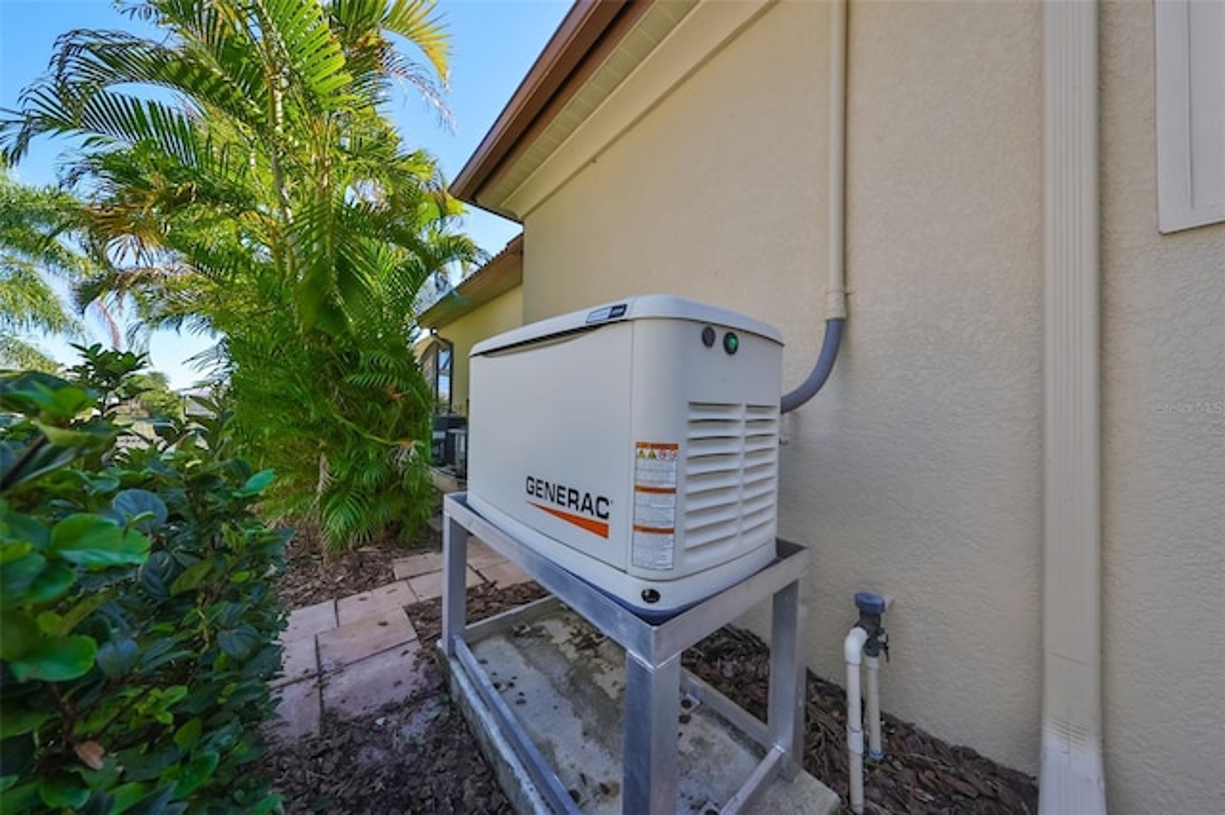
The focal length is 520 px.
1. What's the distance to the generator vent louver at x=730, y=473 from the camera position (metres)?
It's about 1.36 m away.
